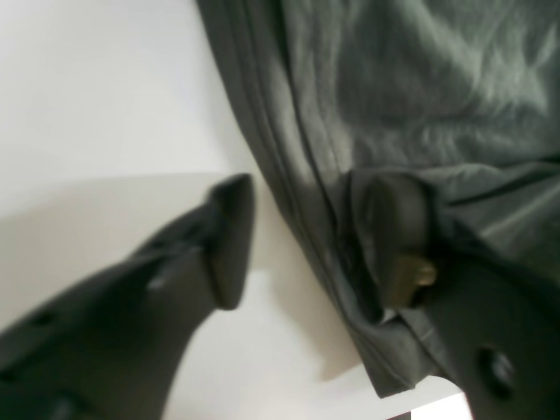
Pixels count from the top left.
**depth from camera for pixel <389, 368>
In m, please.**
Approximately 0.132 metres

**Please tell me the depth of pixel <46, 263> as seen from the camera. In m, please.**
Approximately 0.137 metres

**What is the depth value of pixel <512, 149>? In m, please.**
Approximately 0.119 metres

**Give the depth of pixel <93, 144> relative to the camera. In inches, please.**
Approximately 4.8 inches

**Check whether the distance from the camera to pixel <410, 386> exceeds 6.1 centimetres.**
Yes

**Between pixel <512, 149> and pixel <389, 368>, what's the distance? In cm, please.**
Approximately 10.6 centimetres

